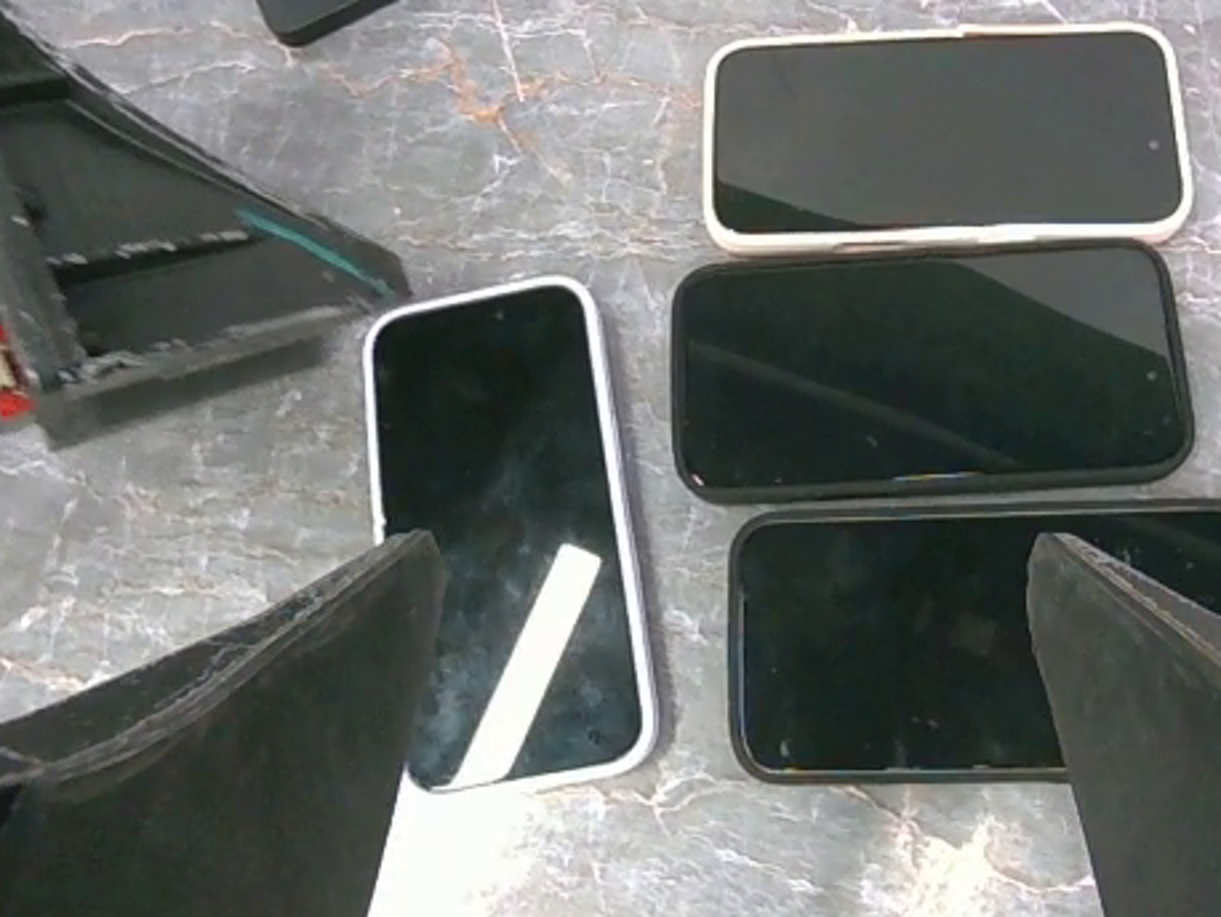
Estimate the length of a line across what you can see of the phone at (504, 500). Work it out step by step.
Actual size ~ 14.9 cm
Edge pixels: (476, 293), (543, 784)
Size in the image = sqrt((543 - 476)**2 + (784 - 293)**2) = 496 px
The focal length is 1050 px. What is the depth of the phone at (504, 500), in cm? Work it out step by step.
Distance from the camera = focal length * actual size / size in the image = 1050 * 14.9 / 496 = 31.5 cm
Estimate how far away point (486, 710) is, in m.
0.295
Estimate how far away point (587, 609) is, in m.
0.300
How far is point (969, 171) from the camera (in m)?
0.326
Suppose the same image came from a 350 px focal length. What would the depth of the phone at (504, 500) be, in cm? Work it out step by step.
Distance from the camera = focal length * actual size / size in the image = 350 * 14.9 / 496 = 10.5 cm
